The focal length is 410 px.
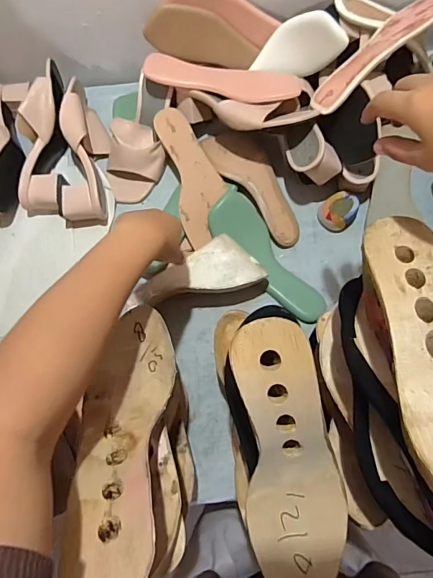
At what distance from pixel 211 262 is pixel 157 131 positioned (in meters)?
0.23

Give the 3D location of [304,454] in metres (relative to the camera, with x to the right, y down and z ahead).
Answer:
(0.072, 0.135, 0.343)

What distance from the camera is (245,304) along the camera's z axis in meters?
0.62

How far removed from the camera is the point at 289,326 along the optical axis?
0.967 ft

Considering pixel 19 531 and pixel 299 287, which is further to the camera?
pixel 299 287

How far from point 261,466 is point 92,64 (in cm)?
67.2

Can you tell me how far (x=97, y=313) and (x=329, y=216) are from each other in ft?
1.41

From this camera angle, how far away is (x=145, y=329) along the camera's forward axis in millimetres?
413

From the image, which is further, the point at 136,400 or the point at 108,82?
the point at 108,82

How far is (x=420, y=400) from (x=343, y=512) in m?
0.13

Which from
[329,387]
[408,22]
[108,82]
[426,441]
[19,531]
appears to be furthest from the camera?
[108,82]

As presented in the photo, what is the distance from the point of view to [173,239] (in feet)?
1.35

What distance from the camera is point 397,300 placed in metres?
0.31

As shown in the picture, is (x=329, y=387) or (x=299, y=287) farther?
(x=299, y=287)

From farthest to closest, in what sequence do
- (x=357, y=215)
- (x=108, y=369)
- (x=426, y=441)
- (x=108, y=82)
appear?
(x=108, y=82)
(x=357, y=215)
(x=108, y=369)
(x=426, y=441)

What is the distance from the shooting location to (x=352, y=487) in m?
0.47

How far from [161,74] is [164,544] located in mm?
599

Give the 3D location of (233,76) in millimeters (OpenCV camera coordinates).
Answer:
(28, -342, 632)

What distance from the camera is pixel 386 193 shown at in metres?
0.61

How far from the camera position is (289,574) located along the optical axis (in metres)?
0.35

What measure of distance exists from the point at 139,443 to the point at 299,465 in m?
0.13

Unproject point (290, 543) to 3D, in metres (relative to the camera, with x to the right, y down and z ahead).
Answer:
(0.063, 0.213, 0.356)

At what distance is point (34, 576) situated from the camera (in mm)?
191
